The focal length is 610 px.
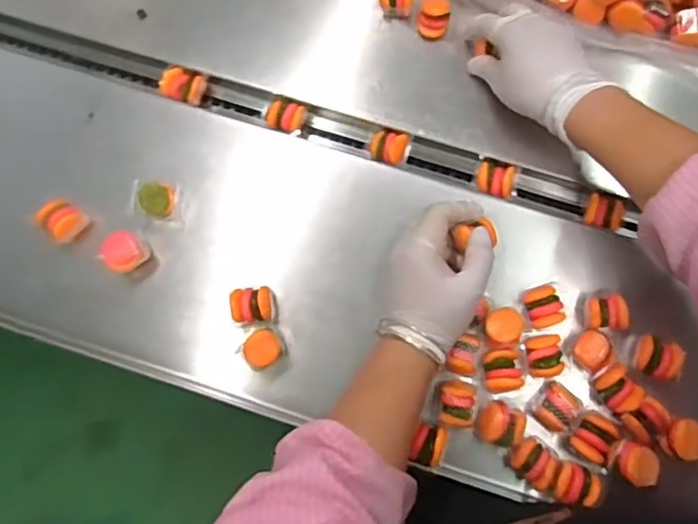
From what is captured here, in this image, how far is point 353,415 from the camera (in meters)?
0.454

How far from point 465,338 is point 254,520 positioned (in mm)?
214

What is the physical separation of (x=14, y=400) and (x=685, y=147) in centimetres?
133.3

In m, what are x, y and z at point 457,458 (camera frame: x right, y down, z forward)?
(0.090, 0.154, 0.507)

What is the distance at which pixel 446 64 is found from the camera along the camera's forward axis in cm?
56.2

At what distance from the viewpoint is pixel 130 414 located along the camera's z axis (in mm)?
1332

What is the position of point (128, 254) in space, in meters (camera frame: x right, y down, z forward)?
(-0.179, -0.010, 0.535)

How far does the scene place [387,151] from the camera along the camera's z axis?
1.810ft

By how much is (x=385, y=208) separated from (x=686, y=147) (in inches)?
18.47

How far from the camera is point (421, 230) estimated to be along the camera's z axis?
475 mm

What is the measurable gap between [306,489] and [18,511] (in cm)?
115.8

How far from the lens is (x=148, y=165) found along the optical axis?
576 millimetres

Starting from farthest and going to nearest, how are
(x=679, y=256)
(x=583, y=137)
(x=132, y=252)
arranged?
1. (x=132, y=252)
2. (x=583, y=137)
3. (x=679, y=256)

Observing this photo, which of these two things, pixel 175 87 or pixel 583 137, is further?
pixel 175 87

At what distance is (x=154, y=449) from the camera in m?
1.338

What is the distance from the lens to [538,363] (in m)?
0.493

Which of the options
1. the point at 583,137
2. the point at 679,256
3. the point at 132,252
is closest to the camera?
the point at 679,256

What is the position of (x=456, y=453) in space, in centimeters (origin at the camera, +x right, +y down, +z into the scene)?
(9.0, 15.1, 50.7)

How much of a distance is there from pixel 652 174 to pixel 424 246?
0.567 ft

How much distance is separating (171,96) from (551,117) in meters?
0.346

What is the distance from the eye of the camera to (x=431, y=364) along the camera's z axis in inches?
18.76

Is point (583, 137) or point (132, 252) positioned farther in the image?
point (132, 252)
